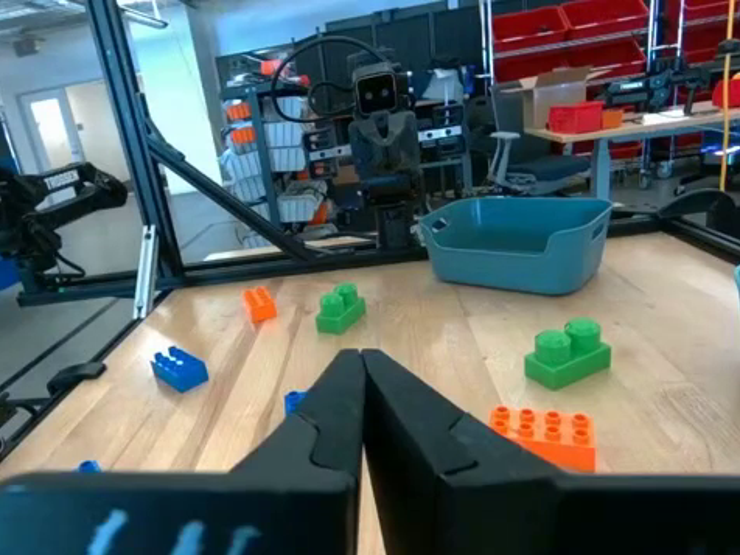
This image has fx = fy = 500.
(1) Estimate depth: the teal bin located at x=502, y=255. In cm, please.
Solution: 55.4 cm from the camera.
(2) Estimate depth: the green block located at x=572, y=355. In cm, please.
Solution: 39.6 cm from the camera.
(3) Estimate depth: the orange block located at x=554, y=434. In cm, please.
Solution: 31.6 cm from the camera.
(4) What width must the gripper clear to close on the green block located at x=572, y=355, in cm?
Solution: Around 4.1 cm, I'd say.
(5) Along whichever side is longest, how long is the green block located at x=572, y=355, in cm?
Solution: Roughly 6.1 cm at its longest.
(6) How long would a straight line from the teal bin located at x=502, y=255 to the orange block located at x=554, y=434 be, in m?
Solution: I get 0.276 m.
